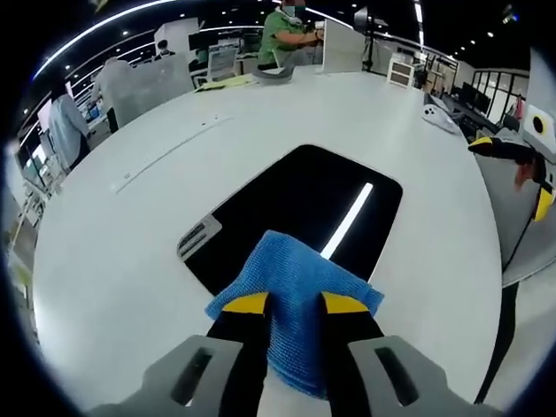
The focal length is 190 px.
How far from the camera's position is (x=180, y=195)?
0.218m

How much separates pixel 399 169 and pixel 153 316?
1.147ft

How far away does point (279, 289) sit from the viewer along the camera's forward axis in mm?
116

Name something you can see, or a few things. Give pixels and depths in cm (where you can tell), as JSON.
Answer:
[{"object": "blue cleaning cloth", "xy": [292, 288], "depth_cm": 11.7}, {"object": "mirror", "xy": [301, 212]}, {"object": "white table", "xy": [111, 252]}]

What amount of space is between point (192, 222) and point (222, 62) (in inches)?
107.49

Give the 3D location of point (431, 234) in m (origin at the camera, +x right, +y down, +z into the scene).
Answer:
(0.171, 0.028, 0.156)

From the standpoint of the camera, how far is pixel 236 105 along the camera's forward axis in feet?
1.430

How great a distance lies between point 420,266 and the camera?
0.136 meters

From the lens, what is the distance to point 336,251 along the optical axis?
15.1 cm

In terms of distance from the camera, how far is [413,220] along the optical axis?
0.561ft

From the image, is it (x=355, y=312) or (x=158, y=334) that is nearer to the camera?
(x=355, y=312)

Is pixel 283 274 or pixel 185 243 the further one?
pixel 185 243

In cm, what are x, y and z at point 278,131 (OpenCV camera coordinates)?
(0.0, -13.5, 31.0)

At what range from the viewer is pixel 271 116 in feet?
1.186

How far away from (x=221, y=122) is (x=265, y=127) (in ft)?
0.358

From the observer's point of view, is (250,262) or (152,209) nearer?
(250,262)

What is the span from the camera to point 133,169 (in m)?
0.282

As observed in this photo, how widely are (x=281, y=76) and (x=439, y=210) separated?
0.679 metres
